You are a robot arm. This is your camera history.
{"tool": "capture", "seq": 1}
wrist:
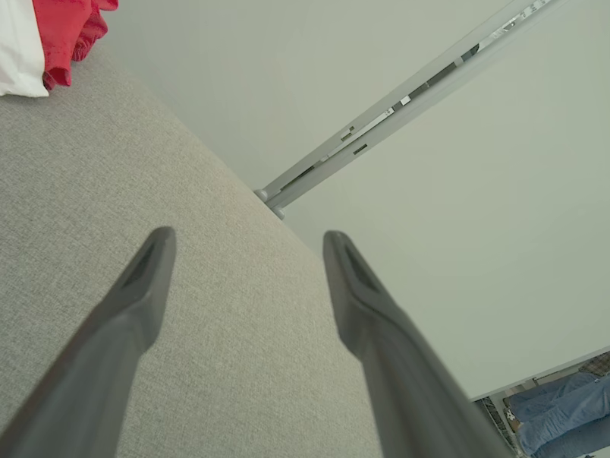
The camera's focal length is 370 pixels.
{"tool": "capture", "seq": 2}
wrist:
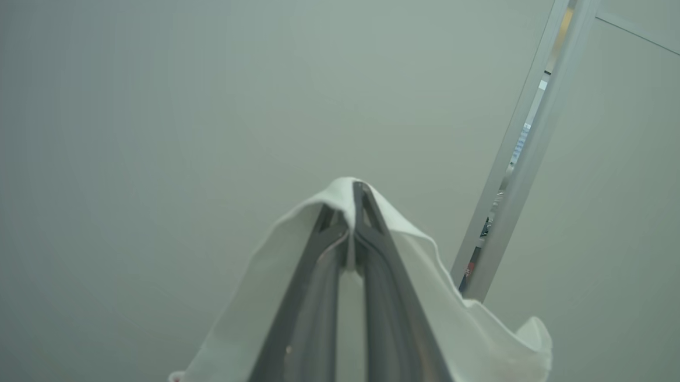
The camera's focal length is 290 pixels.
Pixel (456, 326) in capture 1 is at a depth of 1.245m.
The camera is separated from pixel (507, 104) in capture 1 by 0.878m.
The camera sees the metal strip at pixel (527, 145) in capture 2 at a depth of 0.548m.
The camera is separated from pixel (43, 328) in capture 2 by 0.542m.
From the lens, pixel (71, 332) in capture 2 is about 0.545m away.
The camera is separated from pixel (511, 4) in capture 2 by 0.508m.
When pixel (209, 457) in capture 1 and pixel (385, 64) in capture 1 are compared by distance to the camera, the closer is pixel (209, 457) in capture 1.
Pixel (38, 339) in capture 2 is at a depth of 0.545m.
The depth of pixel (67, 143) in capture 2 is 0.504m.
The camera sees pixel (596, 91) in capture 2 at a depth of 0.528m.
